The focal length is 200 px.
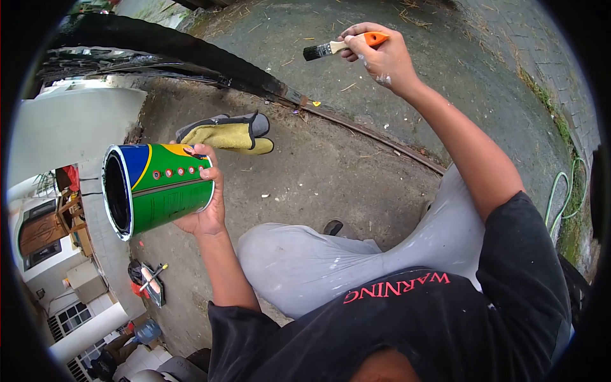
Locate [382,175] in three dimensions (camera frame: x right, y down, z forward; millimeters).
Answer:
(259, -66, 636)

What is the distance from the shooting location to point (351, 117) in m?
0.66

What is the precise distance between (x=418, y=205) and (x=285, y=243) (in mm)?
515

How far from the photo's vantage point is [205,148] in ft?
0.72

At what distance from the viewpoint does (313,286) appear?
32.5 cm

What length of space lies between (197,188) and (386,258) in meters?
0.34

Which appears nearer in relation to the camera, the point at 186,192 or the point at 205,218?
the point at 186,192

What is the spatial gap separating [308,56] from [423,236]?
0.40 meters

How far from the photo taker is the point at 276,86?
373mm

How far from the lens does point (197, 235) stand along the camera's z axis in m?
0.27

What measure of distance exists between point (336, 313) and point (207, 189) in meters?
0.24

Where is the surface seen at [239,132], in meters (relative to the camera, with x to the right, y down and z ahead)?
(-0.106, -0.099, 0.286)

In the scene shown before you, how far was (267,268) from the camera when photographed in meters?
0.31

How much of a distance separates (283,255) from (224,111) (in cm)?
75.3

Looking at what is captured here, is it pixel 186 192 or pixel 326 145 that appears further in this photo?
pixel 326 145

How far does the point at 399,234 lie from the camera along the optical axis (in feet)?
2.06

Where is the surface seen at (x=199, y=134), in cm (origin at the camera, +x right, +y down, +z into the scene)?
(-13.9, -7.9, 21.9)

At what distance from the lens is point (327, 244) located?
38.0 centimetres

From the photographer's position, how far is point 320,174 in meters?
0.69

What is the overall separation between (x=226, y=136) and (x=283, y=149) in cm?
47.5

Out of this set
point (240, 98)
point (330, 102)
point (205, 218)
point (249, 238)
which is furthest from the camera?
point (240, 98)

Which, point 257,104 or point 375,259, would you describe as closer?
point 375,259

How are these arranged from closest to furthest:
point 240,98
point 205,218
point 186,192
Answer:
point 186,192 → point 205,218 → point 240,98
